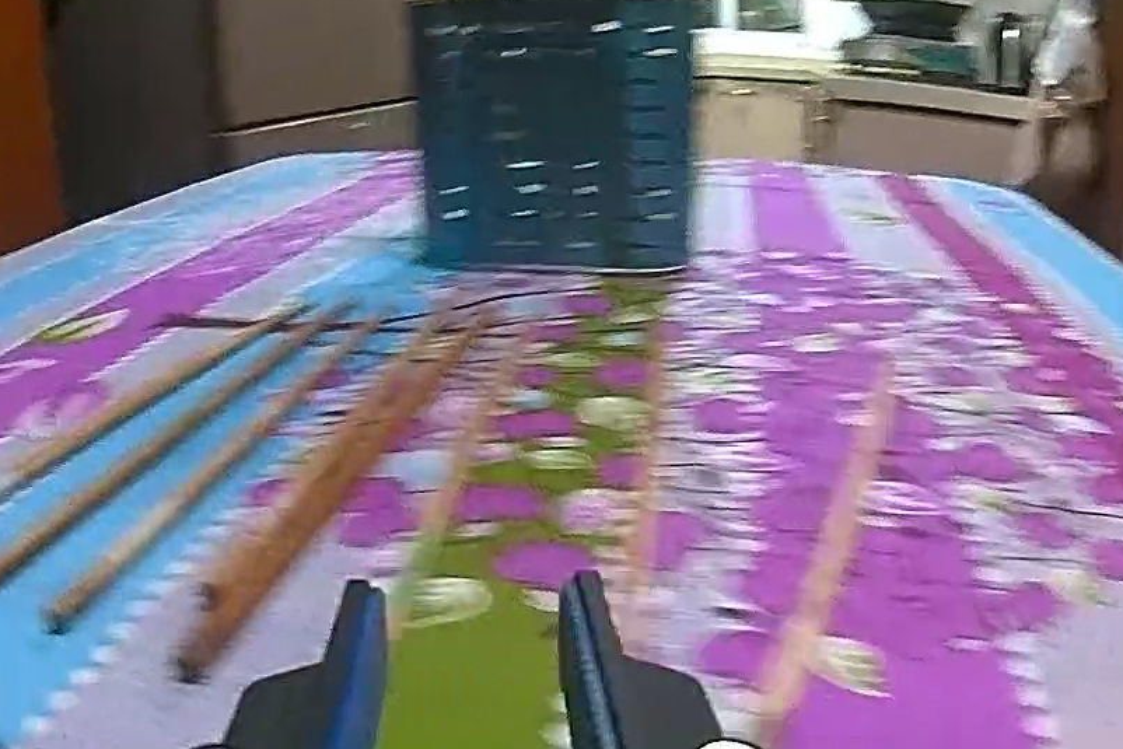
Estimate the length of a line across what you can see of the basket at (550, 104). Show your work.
True size ~ 13.4 cm
Edges: (420, 132), (691, 132)
Size in pixels = 691 - 420 = 271 px
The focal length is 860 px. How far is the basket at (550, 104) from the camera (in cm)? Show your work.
Depth = focal length * true size / size in pixels = 860 * 13.4 / 271 = 42.5 cm
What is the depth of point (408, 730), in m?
0.152
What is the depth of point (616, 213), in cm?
40.7
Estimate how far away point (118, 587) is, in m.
0.196
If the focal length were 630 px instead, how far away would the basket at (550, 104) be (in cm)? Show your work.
Depth = focal length * true size / size in pixels = 630 * 13.4 / 271 = 31.2 cm
